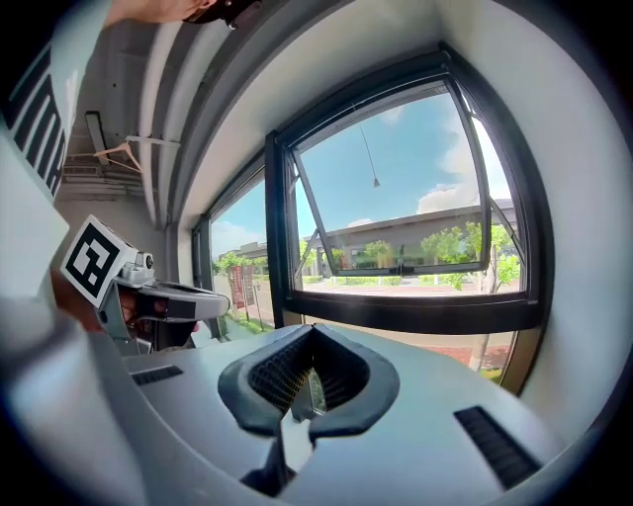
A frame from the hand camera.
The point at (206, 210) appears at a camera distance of 160.1 cm.
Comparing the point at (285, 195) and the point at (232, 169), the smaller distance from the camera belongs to the point at (285, 195).
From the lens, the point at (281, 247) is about 64.5 cm away.
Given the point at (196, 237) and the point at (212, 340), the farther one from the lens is the point at (196, 237).
